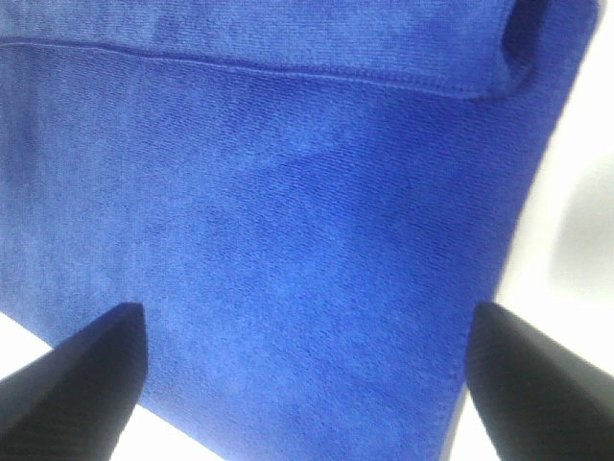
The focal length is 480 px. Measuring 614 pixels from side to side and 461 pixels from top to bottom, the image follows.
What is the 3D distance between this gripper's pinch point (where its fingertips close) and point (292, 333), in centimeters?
8.7

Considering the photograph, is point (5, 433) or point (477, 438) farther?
point (477, 438)

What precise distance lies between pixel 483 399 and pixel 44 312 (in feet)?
0.854

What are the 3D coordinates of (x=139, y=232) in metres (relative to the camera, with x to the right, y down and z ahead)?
(-0.082, 0.009, 0.236)

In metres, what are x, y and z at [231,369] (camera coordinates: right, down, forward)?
(-0.035, 0.072, 0.224)

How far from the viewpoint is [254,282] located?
0.209m

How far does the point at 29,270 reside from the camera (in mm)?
284

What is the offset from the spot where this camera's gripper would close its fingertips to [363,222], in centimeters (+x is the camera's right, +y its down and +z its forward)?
(2.1, -2.8, 5.9)

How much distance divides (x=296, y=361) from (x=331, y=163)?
3.43 inches

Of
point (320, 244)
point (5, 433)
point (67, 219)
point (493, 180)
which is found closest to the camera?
point (5, 433)

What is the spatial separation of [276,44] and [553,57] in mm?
95

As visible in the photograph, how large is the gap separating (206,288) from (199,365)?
0.041 meters

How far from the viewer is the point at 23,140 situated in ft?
0.868

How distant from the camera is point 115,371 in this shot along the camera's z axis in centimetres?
10.1

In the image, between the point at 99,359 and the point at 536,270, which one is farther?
the point at 536,270

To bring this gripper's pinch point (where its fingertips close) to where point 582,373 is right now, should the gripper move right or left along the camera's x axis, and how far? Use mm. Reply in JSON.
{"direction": "right", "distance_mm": 48}

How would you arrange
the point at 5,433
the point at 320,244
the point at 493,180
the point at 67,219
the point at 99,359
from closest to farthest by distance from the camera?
the point at 5,433
the point at 99,359
the point at 493,180
the point at 320,244
the point at 67,219

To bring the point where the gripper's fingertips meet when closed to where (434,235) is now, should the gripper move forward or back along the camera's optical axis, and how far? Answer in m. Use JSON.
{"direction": "forward", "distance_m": 0.048}

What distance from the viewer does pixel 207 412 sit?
23.6 cm

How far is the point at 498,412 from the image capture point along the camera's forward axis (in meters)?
0.105

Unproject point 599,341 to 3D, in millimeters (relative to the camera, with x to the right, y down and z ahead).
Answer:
(92, 40, 152)

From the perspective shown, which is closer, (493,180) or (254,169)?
(493,180)

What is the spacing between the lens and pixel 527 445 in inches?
3.69

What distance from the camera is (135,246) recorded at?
0.239 metres

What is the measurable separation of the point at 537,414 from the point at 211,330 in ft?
0.533

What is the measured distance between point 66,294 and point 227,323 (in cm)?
11.1

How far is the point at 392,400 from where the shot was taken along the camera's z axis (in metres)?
0.188
